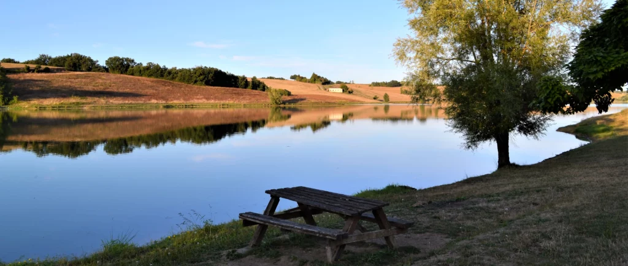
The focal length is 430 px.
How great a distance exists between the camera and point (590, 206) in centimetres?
754

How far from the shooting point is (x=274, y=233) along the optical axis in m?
8.01

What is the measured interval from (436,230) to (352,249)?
172 cm

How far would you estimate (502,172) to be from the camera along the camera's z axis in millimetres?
16141

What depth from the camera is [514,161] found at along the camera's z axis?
22.0m

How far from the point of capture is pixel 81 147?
85.2 feet

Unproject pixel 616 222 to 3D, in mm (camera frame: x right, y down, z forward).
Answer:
(4547, 1336, 6430)

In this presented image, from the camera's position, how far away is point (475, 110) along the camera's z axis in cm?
1571

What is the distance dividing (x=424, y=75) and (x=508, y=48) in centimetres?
346

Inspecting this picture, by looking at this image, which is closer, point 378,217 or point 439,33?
point 378,217

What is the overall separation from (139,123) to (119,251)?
39113 millimetres

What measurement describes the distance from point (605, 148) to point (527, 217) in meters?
14.8

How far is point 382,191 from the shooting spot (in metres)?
13.5

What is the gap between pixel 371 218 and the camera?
7039mm

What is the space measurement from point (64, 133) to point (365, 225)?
32925 millimetres

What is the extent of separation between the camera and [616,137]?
23.2m

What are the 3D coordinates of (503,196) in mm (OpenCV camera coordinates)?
(4429, 1474, 9984)

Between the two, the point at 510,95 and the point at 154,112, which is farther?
the point at 154,112

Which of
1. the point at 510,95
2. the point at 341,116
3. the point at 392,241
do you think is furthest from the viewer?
the point at 341,116

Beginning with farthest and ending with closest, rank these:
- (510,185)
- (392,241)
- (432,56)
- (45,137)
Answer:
(45,137), (432,56), (510,185), (392,241)

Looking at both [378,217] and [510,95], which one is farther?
[510,95]

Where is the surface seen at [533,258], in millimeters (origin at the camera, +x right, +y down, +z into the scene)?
(2676, 1527, 5223)

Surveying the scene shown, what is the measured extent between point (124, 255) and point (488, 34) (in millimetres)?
15400
